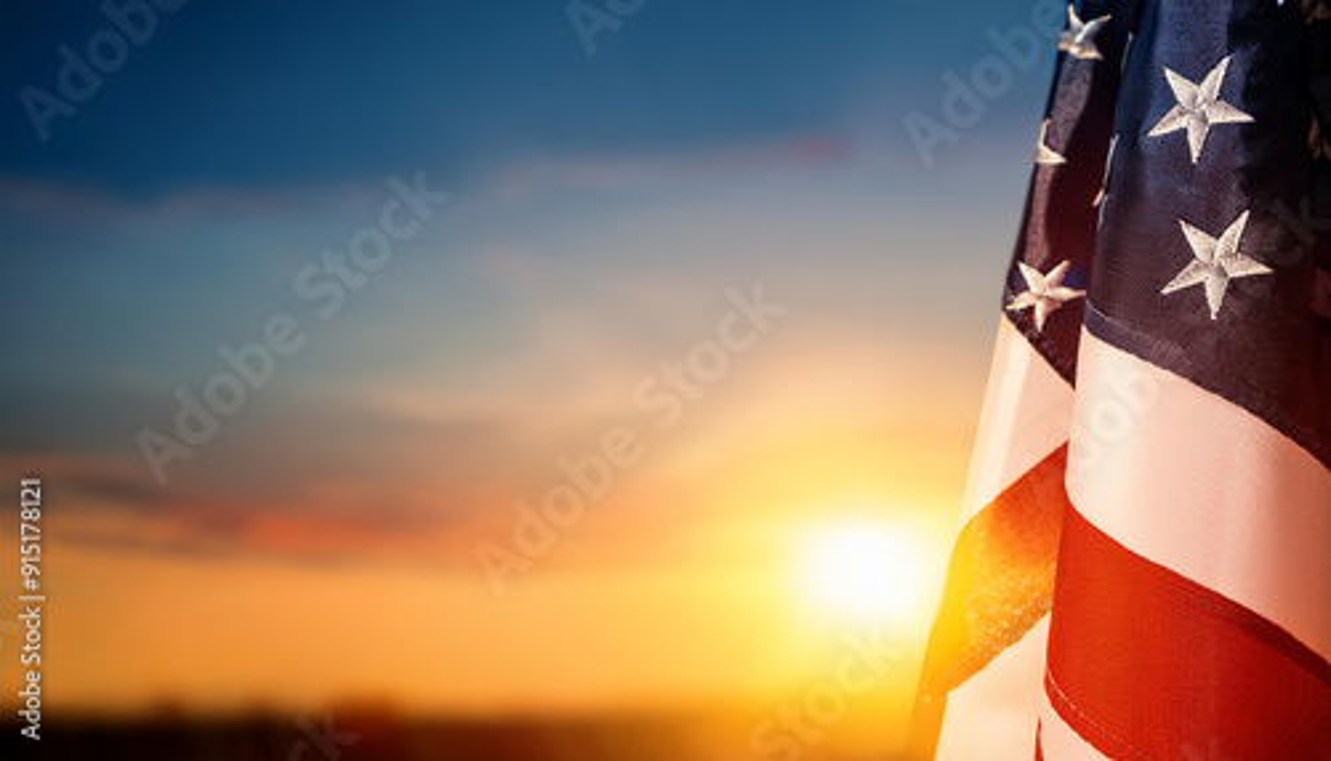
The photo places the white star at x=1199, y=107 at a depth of 27.8 in.
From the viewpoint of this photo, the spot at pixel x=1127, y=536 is 27.0 in away.
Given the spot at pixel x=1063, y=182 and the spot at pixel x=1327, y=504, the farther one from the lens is the spot at pixel x=1063, y=182.
